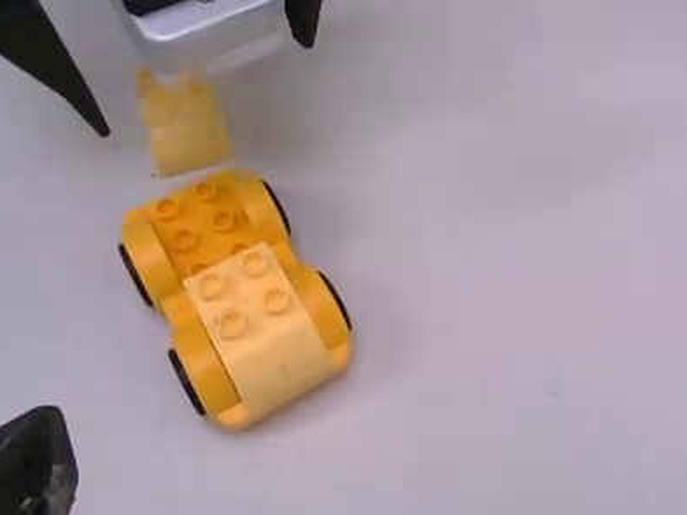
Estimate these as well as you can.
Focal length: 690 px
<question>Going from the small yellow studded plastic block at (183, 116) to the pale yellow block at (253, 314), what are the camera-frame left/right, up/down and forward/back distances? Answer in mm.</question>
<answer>right 44mm, down 73mm, back 62mm</answer>
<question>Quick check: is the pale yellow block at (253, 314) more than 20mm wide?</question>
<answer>yes</answer>
